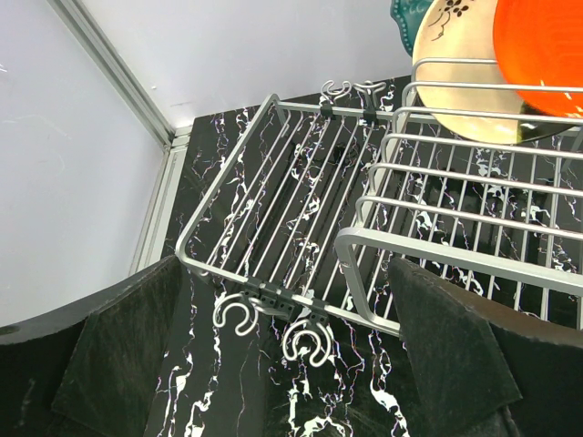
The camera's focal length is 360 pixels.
A puck slides from the red-orange plate at (x=537, y=32) horizontally toward the right border of the image. Will it go over the image's central vertical line?
no
If I poke the teal plate at (x=404, y=14) on its left side, will it slide toward the centre of the photo?
no
